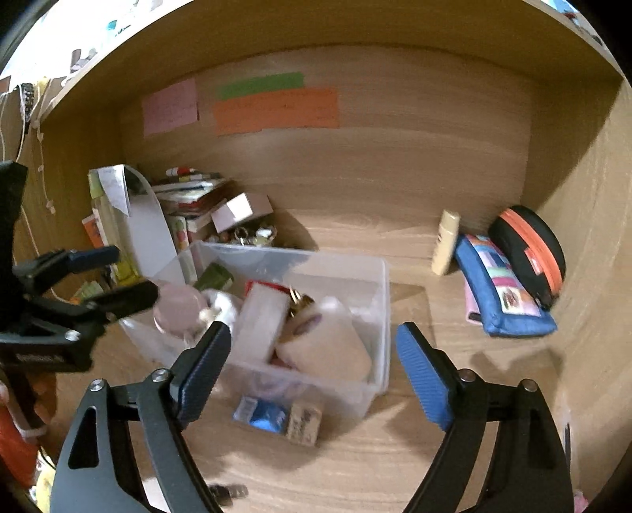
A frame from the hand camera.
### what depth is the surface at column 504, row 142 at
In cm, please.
25.3

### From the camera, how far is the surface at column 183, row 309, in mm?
221

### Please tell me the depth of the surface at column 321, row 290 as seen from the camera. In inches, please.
12.3

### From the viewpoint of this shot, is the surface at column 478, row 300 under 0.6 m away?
Yes.

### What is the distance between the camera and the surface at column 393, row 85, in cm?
26.2

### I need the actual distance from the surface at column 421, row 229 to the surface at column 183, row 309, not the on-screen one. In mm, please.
357

